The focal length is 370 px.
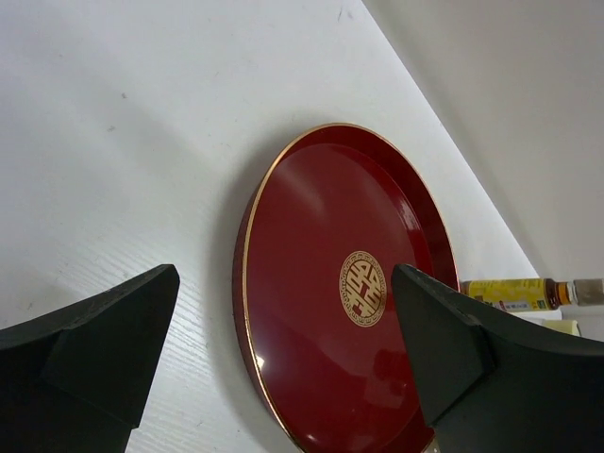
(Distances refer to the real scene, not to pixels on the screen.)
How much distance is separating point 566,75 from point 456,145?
6.55 inches

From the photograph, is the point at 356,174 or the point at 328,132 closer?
the point at 328,132

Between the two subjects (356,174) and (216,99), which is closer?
(216,99)

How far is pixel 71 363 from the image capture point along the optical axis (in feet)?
0.279

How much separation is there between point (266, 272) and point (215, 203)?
2.44 inches

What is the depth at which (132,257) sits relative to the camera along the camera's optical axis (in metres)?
0.212

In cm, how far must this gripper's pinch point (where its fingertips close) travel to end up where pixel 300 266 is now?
14.6

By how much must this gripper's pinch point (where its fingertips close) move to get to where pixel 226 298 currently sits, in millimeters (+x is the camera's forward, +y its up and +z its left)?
(99, -28, 42)

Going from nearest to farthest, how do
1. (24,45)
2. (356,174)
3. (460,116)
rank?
(24,45)
(356,174)
(460,116)

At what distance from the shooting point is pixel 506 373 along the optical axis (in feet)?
0.213

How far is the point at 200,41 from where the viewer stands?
273mm

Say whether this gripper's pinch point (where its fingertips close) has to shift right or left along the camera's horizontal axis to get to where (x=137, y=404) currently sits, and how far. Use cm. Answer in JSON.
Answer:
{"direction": "left", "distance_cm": 4.6}

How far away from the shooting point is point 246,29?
1.009 ft

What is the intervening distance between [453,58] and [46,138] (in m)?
0.504

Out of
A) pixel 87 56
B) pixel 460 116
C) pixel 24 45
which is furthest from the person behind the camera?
pixel 460 116

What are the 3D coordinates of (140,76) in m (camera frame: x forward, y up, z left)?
(0.235, 0.100, 0.100)

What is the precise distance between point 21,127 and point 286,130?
0.189 metres

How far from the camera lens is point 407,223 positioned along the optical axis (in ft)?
1.378

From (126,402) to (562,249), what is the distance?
81.0 cm

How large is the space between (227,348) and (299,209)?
12.5cm

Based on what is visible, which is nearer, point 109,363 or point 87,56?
point 109,363

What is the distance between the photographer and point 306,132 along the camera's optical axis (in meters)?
0.293

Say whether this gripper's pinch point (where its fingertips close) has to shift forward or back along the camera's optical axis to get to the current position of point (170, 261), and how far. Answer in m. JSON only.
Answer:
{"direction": "forward", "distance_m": 0.077}

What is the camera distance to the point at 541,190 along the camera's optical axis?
610 mm

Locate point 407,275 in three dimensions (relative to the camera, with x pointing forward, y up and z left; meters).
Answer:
(0.131, -0.015, -0.040)

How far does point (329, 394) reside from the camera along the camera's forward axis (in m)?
0.291

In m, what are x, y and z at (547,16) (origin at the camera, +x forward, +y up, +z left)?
(0.422, 0.249, -0.292)
